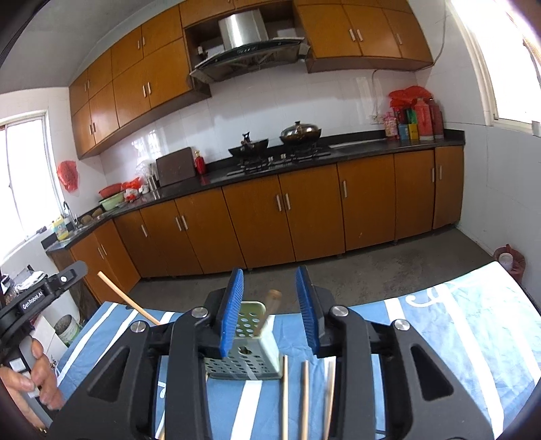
1. Range to the slanting chopstick located at (128, 300)? Measure in centimeters. Leave out the unit.
18.9
2. How far is the point at (263, 60) away from the point at (177, 72)? Measure in centimeters. Leave out the unit.
65.9
3. the camera and the point at (177, 72) less than 50 centimetres apart? (Y/N)
N.
